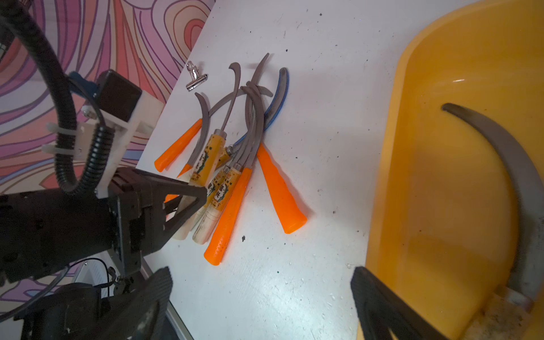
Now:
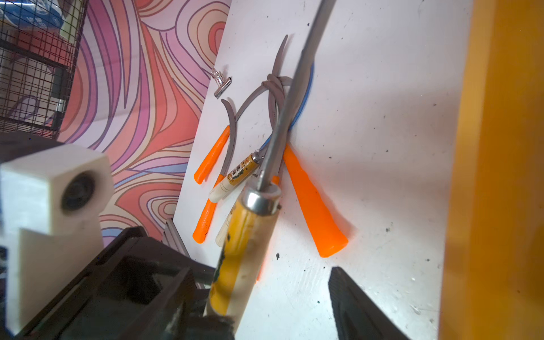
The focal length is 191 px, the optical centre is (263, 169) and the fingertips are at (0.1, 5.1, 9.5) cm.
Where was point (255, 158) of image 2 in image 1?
[229, 151]
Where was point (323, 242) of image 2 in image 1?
[287, 221]
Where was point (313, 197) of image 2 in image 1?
[281, 186]
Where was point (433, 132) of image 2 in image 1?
[367, 147]
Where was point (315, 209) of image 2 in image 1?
[282, 196]
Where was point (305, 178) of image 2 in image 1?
[275, 171]
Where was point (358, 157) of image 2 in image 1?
[318, 159]
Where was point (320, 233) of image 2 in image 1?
[285, 214]
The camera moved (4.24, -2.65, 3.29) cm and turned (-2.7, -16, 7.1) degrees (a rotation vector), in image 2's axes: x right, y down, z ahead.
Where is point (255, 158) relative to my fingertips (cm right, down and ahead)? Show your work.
Match in image 1: (229, 151)
Lens distortion: small
With the camera's turn undone = (229, 151) rotated by (2.7, 16, -7.1) degrees = (280, 143)
Disparity in x = 280 - 255 = 25 px
Pixels from centre = 280 - 263 = 17 px
Depth = (focal length · move right - pixels from centre · move ahead) / disparity = (191 · 4.24 - 17 · 3.29) / 25 = (809.84 - 55.93) / 25 = 753.91 / 25 = 30.2 cm
Right of the camera = (x - centre x) · depth / focal length = (255 - 263) · 30.2 / 191 = -1.3 cm
Down from the camera = (y - centre y) · depth / focal length = (158 - 169) · 30.2 / 191 = -1.7 cm
From the fingertips = (right, down, depth) - fingertips = (-1.3, -1.7, 30.2) - (0.1, 5.1, 9.5) = (-1.4, -6.8, 20.7) cm
Is that point where the fingertips would close? no
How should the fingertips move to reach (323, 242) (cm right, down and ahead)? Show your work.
Match in image 1: (287, 221)
Lens distortion: small
With the camera's turn undone = (287, 221) rotated by (2.7, 16, -7.1) degrees = (350, 208)
Disparity in y = 208 - 242 = -34 px
Pixels from centre = 208 - 169 = 39 px
Depth = (focal length · move down - pixels from centre · move ahead) / disparity = (191 · (-2.65) - 39 · 3.29) / (-34) = (-506.15 - 128.31) / (-34) = -634.46 / (-34) = 18.7 cm
Right of the camera ≈ 5.9 cm
Down from the camera ≈ 6.6 cm
From the fingertips = (right, down, depth) - fingertips = (5.9, 6.6, 18.7) - (0.1, 5.1, 9.5) = (5.8, 1.5, 9.2) cm
Is that point where the fingertips would close? no
